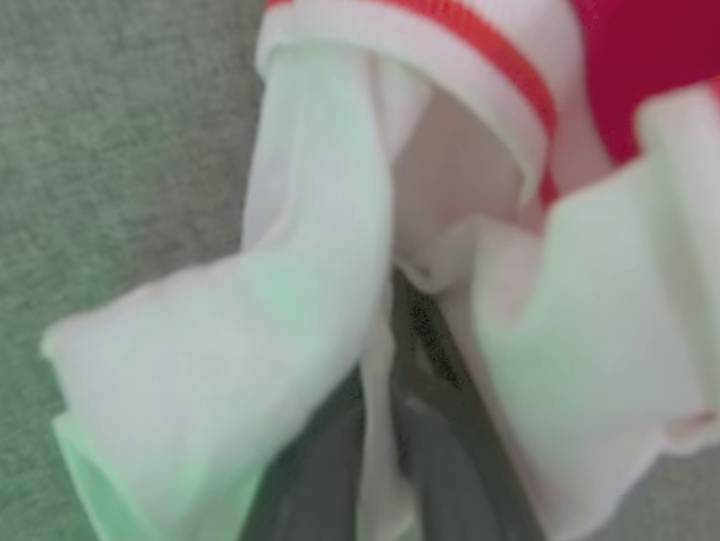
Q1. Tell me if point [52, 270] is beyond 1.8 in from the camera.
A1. yes

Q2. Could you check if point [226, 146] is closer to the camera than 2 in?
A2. no

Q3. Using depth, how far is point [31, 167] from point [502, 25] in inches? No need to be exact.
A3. roughly 3 in

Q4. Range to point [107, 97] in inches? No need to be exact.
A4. roughly 4 in

